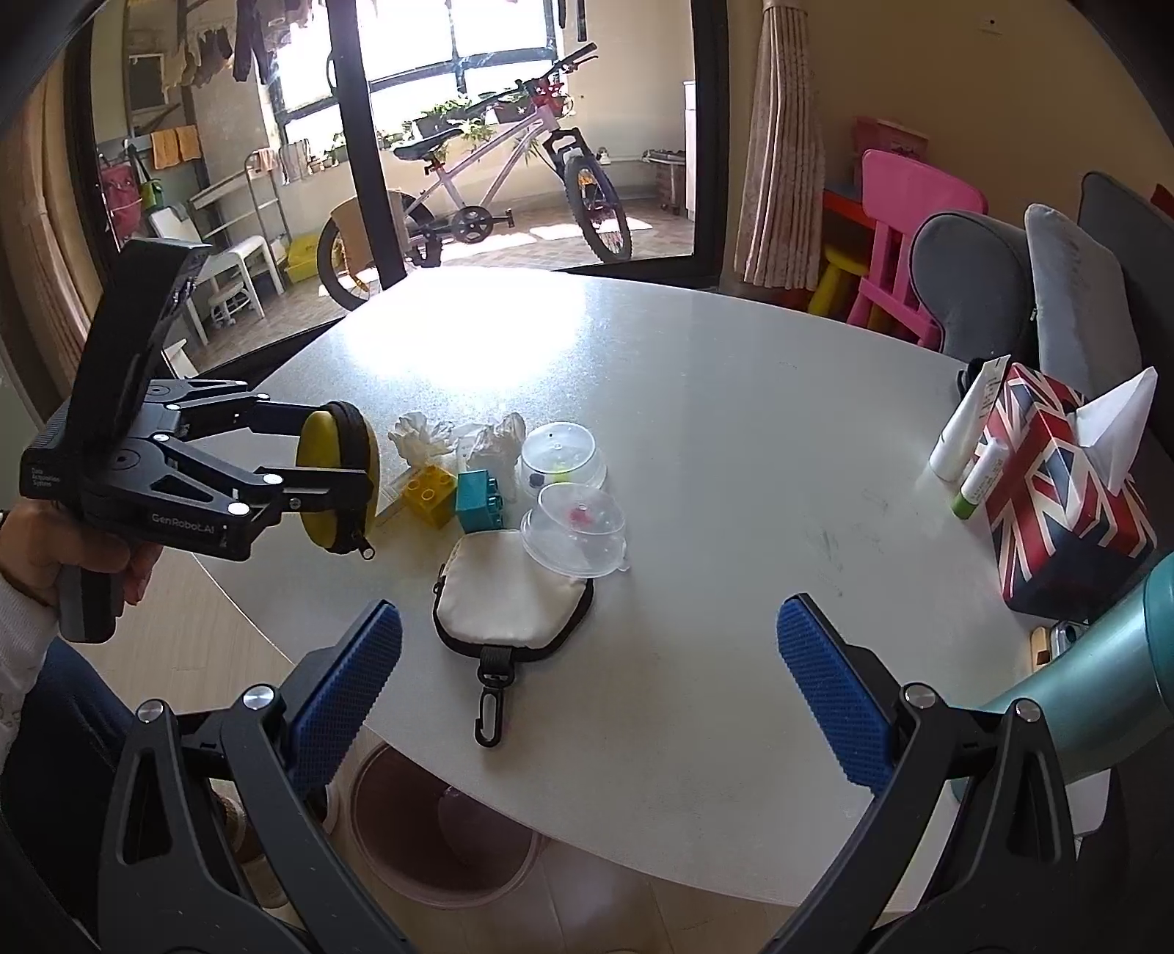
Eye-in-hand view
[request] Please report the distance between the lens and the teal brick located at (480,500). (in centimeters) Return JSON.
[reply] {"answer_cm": 25.6}
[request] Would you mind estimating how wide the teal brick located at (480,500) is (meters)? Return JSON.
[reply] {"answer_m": 0.028}
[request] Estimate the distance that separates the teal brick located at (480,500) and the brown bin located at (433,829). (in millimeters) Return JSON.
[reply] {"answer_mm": 530}
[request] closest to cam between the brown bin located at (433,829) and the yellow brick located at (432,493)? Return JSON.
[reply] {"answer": "yellow brick"}
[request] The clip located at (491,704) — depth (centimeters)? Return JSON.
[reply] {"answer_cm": 20.0}
